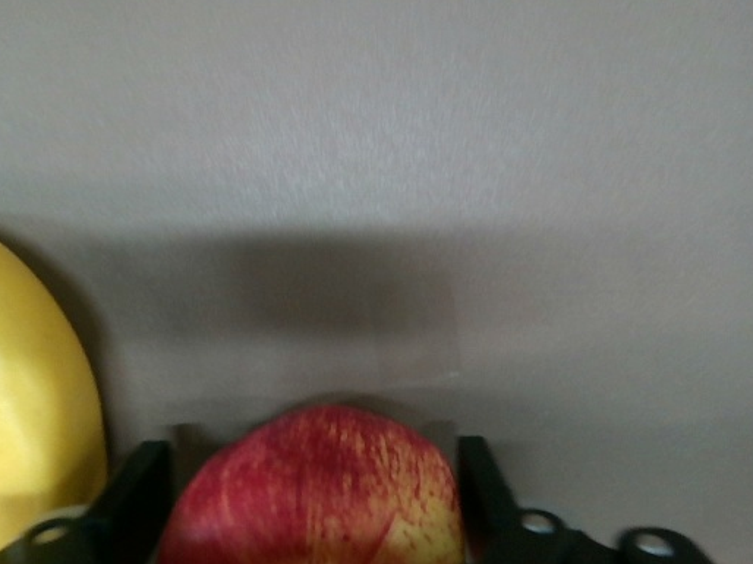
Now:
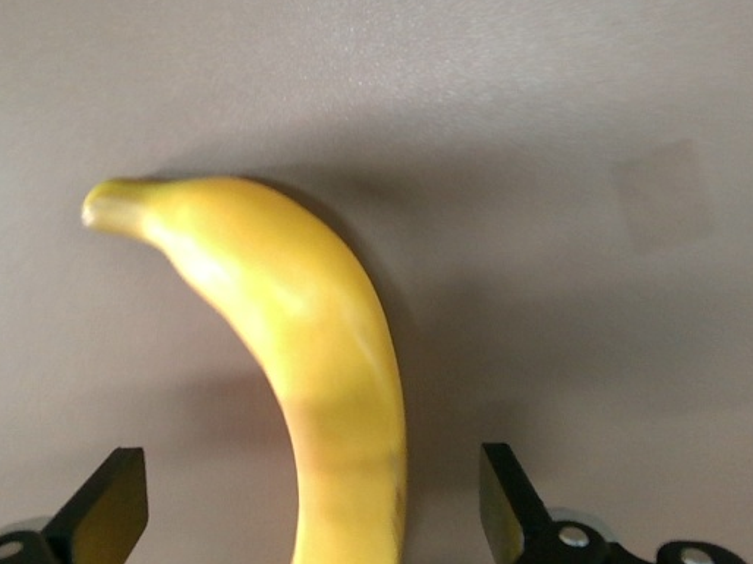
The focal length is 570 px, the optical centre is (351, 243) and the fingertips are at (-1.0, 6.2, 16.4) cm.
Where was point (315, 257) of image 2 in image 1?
[1, 321]
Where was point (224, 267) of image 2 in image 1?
out of view
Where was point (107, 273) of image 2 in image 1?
out of view
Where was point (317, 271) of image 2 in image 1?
out of view
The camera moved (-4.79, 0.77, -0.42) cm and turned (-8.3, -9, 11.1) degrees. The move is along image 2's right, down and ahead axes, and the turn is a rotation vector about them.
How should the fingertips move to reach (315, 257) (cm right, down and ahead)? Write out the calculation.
Same point in image 1: (1, 321)
Lens distortion: small
Without the rotation = (1, 321) rotated by (8.3, 9, -11.1) degrees = (130, 287)
Parallax in x = 130 - 315 = -185 px
Pixels from centre = 130 - 351 = -221 px
Depth = (focal length * move right - pixels from centre * move ahead) / parallax = (570 * (-4.79) - (-221) * (-0.42)) / (-185) = (-2730.3 - 92.82) / (-185) = -2823.12 / (-185) = 15.3 cm
Right of the camera = (x - centre x) * depth / focal length = (315 - 351) * 15.3 / 570 = -1.0 cm
Down from the camera = (y - centre y) * depth / focal length = (257 - 243) * 15.3 / 570 = 0.4 cm
From the fingertips = (right, down, depth) - fingertips = (-1.0, 0.4, 15.3) - (-1.0, 6.2, 16.4) = (0.0, -5.8, -1.1) cm
Between the fingers? no
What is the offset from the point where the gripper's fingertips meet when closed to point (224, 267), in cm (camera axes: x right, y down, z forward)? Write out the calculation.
Same point in image 1: out of view, so can't triangulate
Depth ~ 15.1 cm
Right of the camera = (x - centre x) * depth / focal length = (224 - 351) * 15.1 / 570 = -3.4 cm
Down from the camera = (y - centre y) * depth / focal length = (267 - 243) * 15.1 / 570 = 0.6 cm
From the fingertips = (right, down, depth) - fingertips = (-3.4, 0.6, 15.1) - (-1.0, 6.2, 16.4) = (-2.4, -5.6, -1.3) cm
Between the fingers? no
